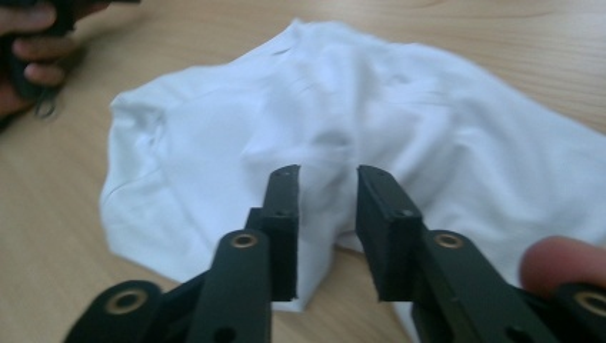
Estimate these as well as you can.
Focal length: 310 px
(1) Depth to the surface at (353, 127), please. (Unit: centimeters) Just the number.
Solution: 14.4
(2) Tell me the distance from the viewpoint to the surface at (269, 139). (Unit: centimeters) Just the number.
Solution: 16.5
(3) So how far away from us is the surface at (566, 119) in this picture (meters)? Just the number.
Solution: 0.147
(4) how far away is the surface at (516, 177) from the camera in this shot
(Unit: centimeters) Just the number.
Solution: 13.1
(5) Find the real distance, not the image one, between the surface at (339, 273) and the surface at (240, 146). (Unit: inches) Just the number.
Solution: 3.7
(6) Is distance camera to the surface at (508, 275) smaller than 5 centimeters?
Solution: No.
